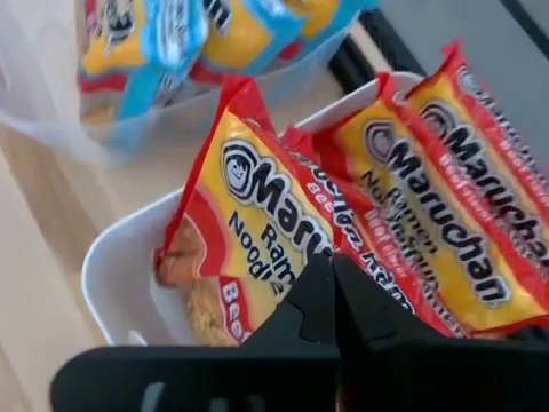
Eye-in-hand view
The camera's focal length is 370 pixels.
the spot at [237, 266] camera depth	140 mm
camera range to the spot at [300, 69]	235 mm
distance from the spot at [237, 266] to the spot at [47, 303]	150 mm
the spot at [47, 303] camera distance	222 mm
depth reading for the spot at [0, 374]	211 mm
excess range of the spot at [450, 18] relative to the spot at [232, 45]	1137 mm
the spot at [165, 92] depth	189 mm
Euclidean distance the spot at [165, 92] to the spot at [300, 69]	90 mm
